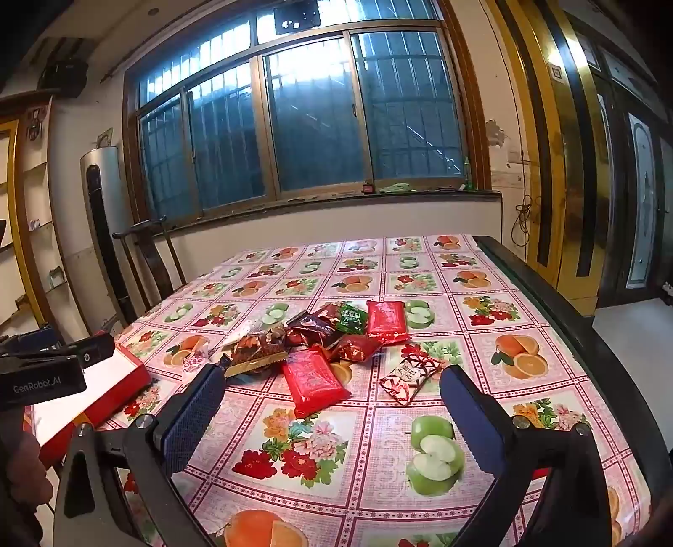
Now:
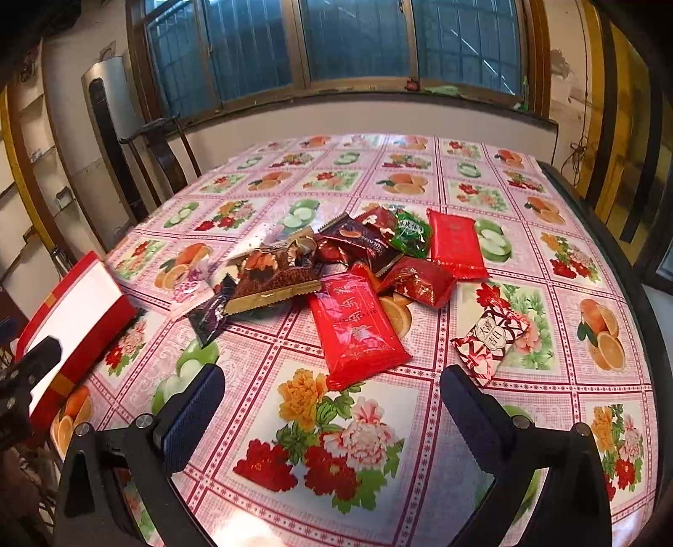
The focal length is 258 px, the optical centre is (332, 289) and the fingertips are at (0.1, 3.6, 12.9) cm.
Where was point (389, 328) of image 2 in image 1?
[335, 379]
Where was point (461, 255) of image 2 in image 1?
[388, 328]
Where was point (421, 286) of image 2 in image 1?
[354, 350]
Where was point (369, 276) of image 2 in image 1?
[322, 350]
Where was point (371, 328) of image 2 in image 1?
[322, 378]
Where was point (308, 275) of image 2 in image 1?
[280, 349]
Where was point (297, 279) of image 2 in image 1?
[272, 351]
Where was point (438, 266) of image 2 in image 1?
[369, 337]
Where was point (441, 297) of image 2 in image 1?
[370, 356]
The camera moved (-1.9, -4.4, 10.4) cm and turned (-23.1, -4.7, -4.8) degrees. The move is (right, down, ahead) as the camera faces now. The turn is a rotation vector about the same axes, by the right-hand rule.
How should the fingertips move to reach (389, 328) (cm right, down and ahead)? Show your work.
In image 1: (335, 379)
Lens distortion: small
With the camera's turn undone = (335, 379) rotated by (23.1, 4.7, 4.8) degrees = (353, 273)
Parallax in y = 273 − 328 = -55 px
Pixels from centre = 273 − 289 = -16 px
Depth = (focal length × move down − pixels from centre × move ahead) ÷ parallax = (258 × (-4.4) − (-16) × 10.4) ÷ (-55) = (-1135.2 − (-166.4)) ÷ (-55) = -968.8 ÷ (-55) = 17.6 cm
Right of the camera ≈ 4.0 cm
Down from the camera ≈ 2.8 cm
Offset = (right, down, depth) − fingertips = (4.0, 2.8, 17.6) − (0.1, 3.6, 12.9) = (3.9, -0.8, 4.7) cm
Would closing now pinch that exact spot? no
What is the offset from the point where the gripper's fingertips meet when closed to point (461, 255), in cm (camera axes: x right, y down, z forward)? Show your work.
In image 1: (388, 328)
Lens distortion: too large to triangulate
Depth by eye ≈ 22.6 cm
Right of the camera ≈ 12.5 cm
Down from the camera ≈ -3.3 cm
Offset = (right, down, depth) − fingertips = (12.5, -3.3, 22.6) − (0.1, 3.6, 12.9) = (12.4, -6.9, 9.7) cm
Would closing now pinch that exact spot? no
